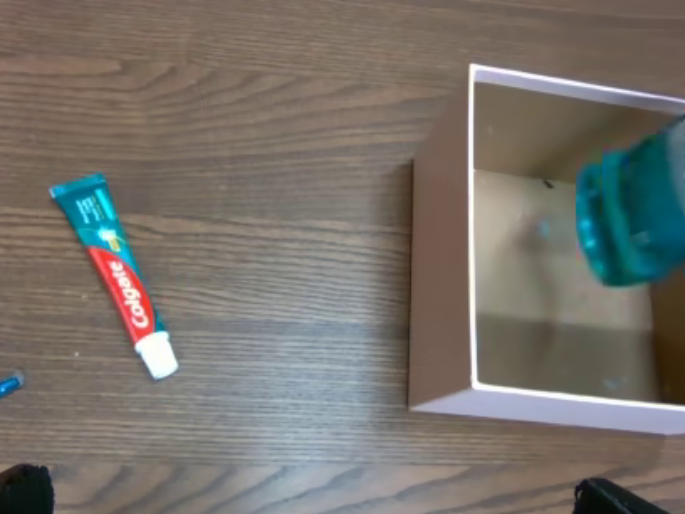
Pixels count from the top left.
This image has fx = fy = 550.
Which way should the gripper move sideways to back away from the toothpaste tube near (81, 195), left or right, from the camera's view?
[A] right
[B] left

[A] right

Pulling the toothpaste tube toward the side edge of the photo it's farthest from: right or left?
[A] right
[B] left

[A] right

